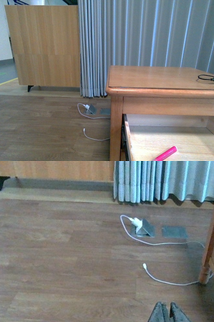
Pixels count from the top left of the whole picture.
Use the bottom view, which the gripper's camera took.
[request] Is the surface at x=178, y=172 at a shallower depth than the surface at x=4, y=262? Yes or no?
[reply] No
[request] Say whether the surface at x=158, y=163 sits closer to the lens than the surface at x=67, y=310 does. Yes or no?
[reply] No
[request] How do the surface at x=40, y=226 and the surface at x=176, y=191 compare, which is closer to the camera?
[reply] The surface at x=40, y=226
[request] So how far away from us is the surface at x=44, y=213 in this picture?
[reply] 146 cm
[request] What's the length of the vector from the surface at x=178, y=172 to the surface at x=67, y=310?
[reply] 107 cm
